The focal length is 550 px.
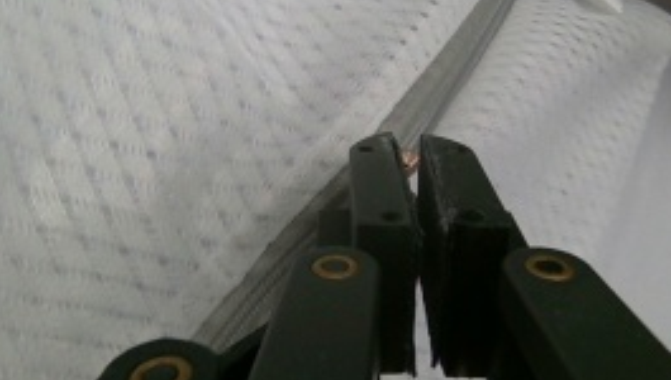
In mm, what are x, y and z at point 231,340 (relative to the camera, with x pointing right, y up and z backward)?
(-20, -29, -106)

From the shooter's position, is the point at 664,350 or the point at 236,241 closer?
the point at 664,350

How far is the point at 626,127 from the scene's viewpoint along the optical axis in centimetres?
19.6

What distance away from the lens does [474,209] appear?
8.2cm

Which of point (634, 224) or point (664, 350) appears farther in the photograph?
point (634, 224)

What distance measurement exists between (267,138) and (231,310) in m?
0.040

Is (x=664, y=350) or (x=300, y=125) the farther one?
(x=300, y=125)

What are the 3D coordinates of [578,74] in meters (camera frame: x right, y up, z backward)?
(0.084, 0.040, -0.185)

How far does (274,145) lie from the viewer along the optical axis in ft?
0.411

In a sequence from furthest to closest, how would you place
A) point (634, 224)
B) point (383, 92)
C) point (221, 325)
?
point (634, 224)
point (383, 92)
point (221, 325)

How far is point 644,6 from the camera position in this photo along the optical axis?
0.668 ft

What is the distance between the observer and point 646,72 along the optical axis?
20.4 cm

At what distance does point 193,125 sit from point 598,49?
0.145 metres

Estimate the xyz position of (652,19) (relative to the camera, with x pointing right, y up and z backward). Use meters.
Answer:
(0.120, 0.065, -0.203)

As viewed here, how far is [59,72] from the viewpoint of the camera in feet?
0.395

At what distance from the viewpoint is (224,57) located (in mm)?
137

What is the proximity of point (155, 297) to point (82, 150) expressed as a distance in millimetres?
39

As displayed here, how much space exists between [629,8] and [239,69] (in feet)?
0.499

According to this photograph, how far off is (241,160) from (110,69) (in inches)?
1.43

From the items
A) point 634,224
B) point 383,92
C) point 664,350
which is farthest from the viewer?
point 634,224

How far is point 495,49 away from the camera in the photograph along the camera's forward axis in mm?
179

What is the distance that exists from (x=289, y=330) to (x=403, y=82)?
10.8 centimetres

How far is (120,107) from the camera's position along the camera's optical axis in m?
0.124
